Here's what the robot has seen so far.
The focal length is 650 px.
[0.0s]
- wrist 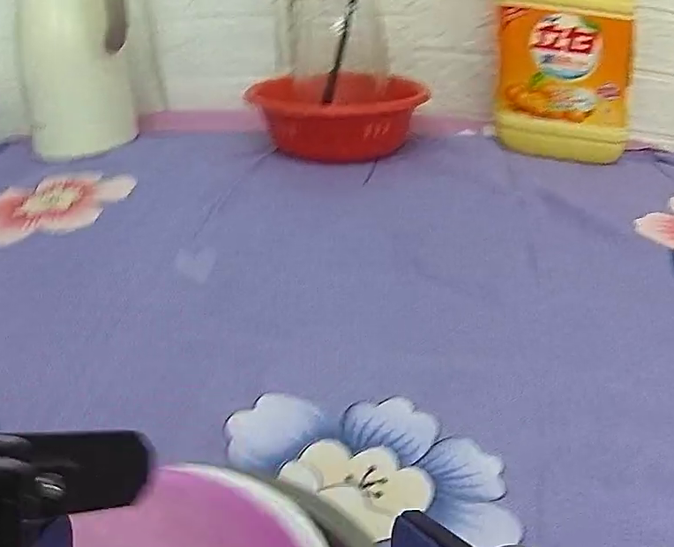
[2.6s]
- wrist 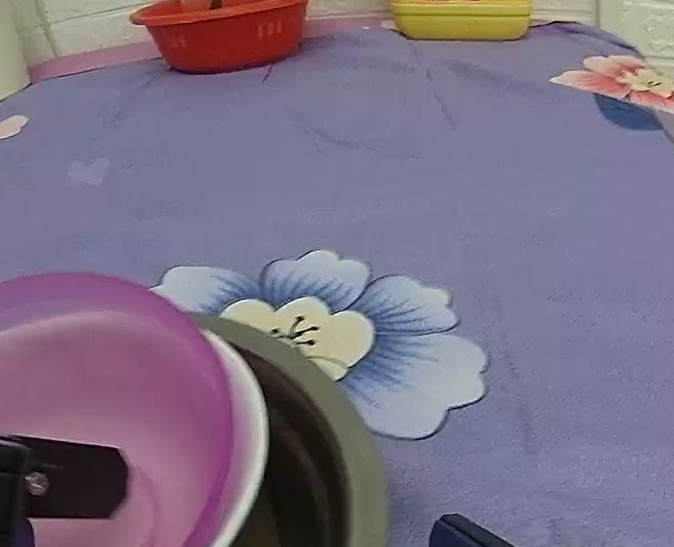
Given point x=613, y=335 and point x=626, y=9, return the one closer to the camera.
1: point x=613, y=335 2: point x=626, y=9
1
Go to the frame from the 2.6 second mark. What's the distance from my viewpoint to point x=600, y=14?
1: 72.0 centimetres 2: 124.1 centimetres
1
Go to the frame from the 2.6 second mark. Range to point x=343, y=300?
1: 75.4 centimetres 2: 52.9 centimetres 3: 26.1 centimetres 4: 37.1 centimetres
3
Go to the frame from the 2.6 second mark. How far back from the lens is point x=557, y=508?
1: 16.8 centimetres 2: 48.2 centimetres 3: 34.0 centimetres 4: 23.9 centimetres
1
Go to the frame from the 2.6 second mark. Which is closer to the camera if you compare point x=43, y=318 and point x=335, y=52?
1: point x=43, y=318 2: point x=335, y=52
1
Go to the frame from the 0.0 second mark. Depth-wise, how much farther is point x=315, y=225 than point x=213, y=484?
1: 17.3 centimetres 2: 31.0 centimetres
2
